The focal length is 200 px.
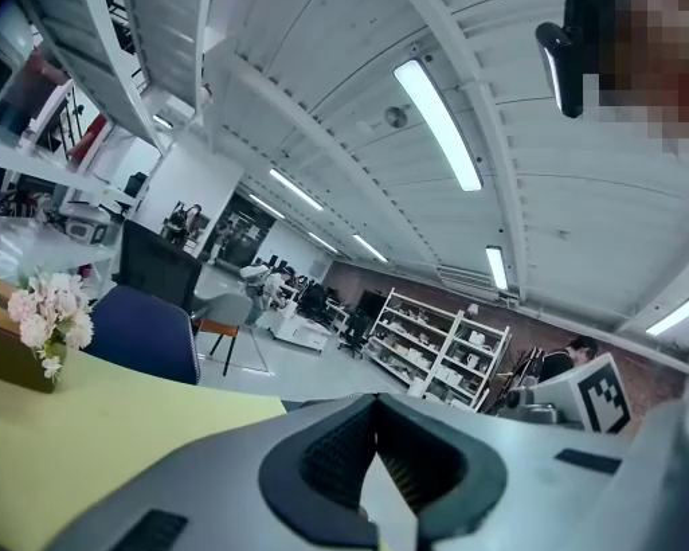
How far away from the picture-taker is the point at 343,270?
5307 mm

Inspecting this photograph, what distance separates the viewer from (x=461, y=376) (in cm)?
305.4

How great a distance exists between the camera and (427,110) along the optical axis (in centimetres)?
116.8

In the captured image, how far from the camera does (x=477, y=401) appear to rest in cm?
262.3

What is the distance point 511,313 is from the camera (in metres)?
3.267

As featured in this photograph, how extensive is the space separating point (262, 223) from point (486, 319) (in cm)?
560.5

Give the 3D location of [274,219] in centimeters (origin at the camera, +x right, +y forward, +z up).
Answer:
(-175.3, 498.2, 140.3)

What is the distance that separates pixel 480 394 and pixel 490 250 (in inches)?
98.58

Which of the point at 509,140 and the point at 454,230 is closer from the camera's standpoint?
the point at 509,140

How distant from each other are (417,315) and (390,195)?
8.749 feet

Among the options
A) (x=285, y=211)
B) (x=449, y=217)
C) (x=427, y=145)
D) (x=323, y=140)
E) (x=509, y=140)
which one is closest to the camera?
(x=509, y=140)

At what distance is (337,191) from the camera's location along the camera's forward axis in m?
3.795

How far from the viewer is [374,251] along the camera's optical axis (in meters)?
4.576

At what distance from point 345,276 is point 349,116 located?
3.671 meters

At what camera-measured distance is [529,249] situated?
214.3 centimetres

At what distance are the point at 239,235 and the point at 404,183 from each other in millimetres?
4023

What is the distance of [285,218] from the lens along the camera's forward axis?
4735mm

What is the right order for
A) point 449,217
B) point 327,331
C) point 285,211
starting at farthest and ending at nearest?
point 285,211, point 327,331, point 449,217

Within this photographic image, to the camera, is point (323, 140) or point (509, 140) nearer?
point (509, 140)

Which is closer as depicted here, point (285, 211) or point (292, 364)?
point (292, 364)

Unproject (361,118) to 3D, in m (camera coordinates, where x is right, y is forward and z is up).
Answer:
(0.151, 1.996, 1.764)

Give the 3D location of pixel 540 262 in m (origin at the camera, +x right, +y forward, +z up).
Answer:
(2.837, 2.179, 0.259)

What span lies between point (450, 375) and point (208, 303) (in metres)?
3.847
